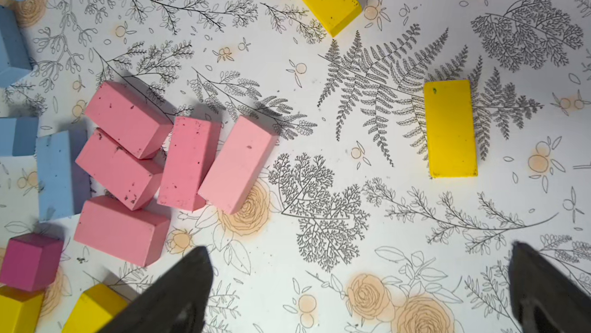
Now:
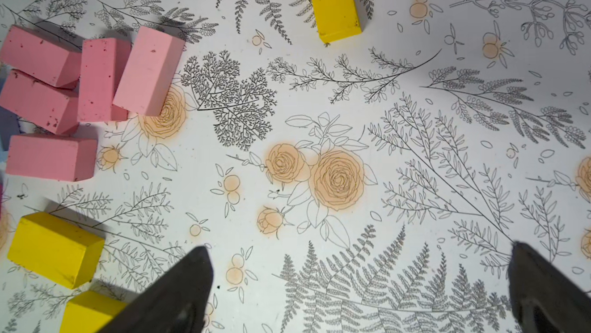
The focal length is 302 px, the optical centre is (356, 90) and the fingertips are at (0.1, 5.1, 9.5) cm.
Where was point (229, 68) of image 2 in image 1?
[322, 176]
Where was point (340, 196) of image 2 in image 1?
out of view
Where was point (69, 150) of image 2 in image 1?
[145, 234]
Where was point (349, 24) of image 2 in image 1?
[467, 170]
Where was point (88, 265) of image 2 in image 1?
out of view
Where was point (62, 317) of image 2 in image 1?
out of view
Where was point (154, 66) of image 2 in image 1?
[248, 164]
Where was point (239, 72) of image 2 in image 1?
[332, 183]
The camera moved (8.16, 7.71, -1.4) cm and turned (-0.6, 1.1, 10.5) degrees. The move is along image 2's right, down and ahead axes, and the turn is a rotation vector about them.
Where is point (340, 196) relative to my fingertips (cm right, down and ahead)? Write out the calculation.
In image 1: out of view, so can't triangulate
Estimated depth ≈ 21.7 cm
Right of the camera ≈ -1.2 cm
Down from the camera ≈ 7.2 cm
Offset = (right, down, depth) − fingertips = (-1.2, 7.2, 21.7) − (0.1, 5.1, 9.5) = (-1.3, 2.1, 12.2) cm
Between the fingers? no
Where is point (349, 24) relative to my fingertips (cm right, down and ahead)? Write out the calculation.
In image 1: (467, 170)
Lens distortion: small
With the camera's turn undone = (467, 170) rotated by (0.6, -1.1, -10.5) degrees = (473, 145)
Disparity in x = 473 − 349 = 124 px
Pixels from centre = 473 − 356 = 117 px
Depth = (focal length × move right − pixels from centre × move ahead) / disparity = (302 × 8.16 − 117 × (-1.4)) / 124 = (2464.32 − (-163.8)) / 124 = 2628.12 / 124 = 21.2 cm
Right of the camera ≈ -0.5 cm
Down from the camera ≈ -4.3 cm
Offset = (right, down, depth) − fingertips = (-0.5, -4.3, 21.2) − (0.1, 5.1, 9.5) = (-0.6, -9.4, 11.7) cm
Between the fingers? no
